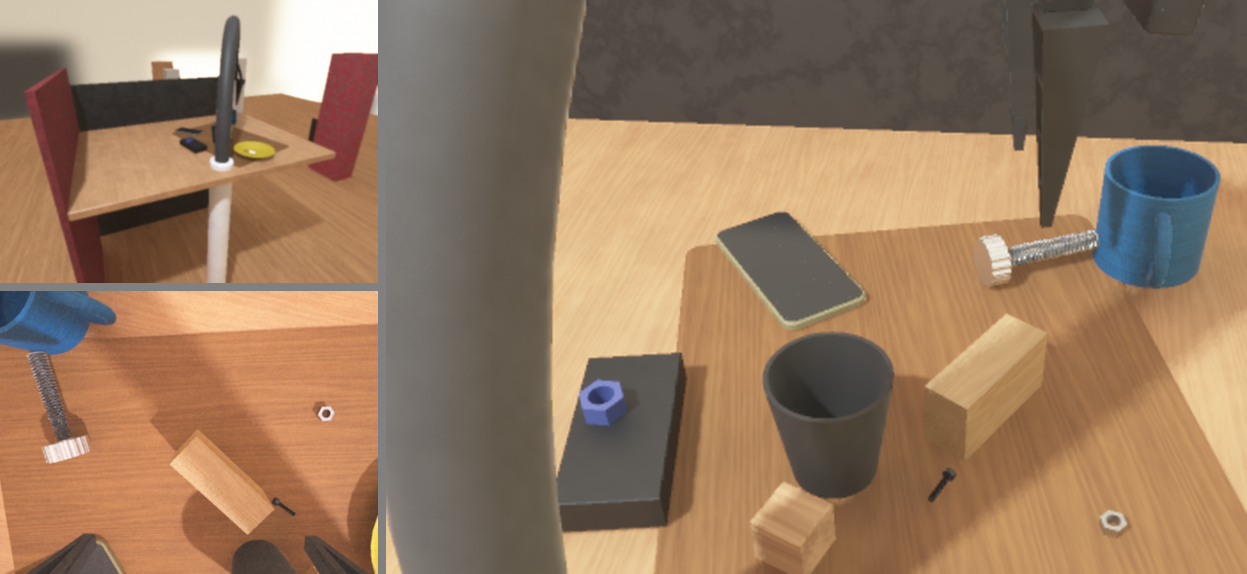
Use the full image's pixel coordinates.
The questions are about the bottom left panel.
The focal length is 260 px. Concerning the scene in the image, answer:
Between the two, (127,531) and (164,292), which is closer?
(164,292)

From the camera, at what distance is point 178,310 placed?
239 mm

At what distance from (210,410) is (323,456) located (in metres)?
0.118

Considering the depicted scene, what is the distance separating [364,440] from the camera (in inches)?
9.59

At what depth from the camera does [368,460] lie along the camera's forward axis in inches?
9.70

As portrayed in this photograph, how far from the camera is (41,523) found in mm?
275

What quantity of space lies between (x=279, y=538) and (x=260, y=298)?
0.762ft

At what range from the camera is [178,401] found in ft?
0.816

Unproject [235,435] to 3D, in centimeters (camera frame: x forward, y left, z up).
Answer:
(25.0, -4.4, -0.3)

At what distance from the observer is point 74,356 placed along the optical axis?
0.248 m

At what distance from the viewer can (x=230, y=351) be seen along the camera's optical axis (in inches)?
9.42

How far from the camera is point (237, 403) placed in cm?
24.6

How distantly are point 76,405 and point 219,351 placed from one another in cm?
14.5

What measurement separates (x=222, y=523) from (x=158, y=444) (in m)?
0.102

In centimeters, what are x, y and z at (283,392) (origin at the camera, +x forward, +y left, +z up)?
(24.2, -8.9, 3.7)

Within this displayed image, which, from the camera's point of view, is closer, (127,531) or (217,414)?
(217,414)
